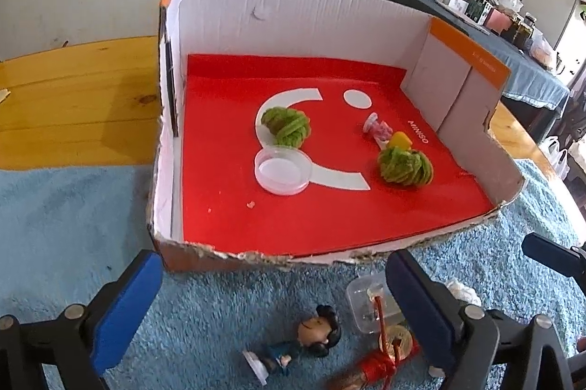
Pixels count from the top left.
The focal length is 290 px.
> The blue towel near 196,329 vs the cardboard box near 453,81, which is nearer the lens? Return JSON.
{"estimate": "blue towel"}
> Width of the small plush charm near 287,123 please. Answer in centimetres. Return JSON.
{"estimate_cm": 3.9}
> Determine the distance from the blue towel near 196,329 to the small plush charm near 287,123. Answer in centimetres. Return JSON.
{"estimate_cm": 15.5}
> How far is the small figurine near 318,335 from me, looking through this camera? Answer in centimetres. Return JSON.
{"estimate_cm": 12.4}
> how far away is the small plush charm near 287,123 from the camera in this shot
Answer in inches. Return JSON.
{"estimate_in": 8.4}
